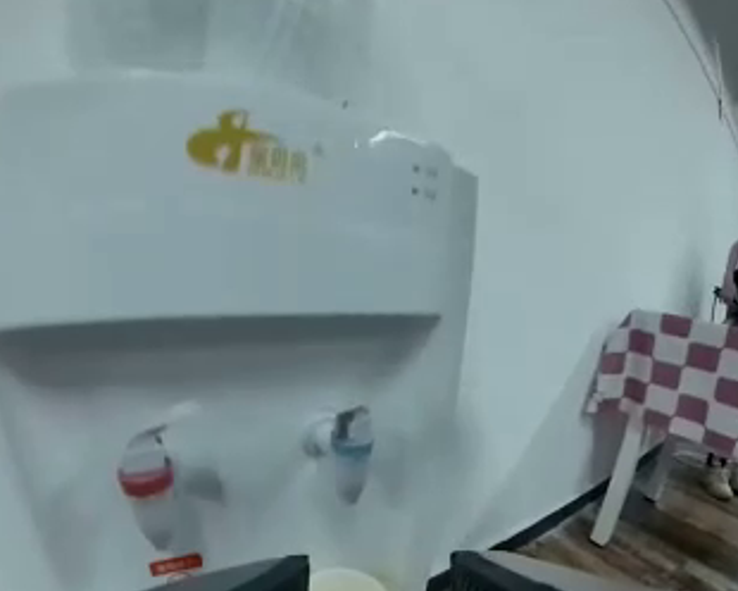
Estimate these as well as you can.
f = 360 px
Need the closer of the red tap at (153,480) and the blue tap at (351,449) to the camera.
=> Going with the red tap.
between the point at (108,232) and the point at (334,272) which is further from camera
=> The point at (334,272) is farther.
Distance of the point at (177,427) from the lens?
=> Roughly 171mm from the viewpoint.
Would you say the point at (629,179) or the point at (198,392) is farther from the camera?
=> Farther: the point at (629,179)
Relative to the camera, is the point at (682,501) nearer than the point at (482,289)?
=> no
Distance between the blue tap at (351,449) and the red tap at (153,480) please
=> That's roughly 97mm.
